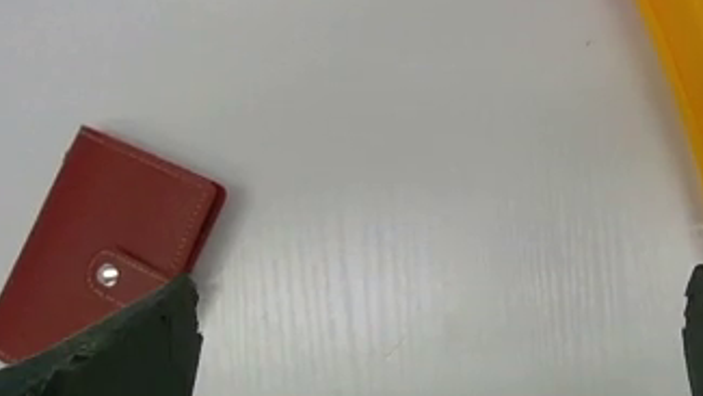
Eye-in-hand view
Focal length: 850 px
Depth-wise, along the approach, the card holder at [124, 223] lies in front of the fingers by 13.5 centimetres.
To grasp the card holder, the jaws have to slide left.
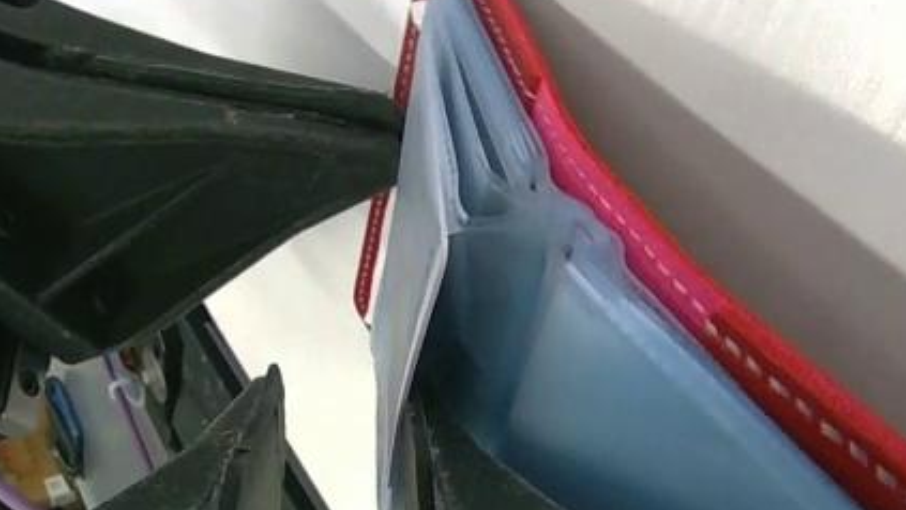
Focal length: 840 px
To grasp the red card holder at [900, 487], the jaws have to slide right.
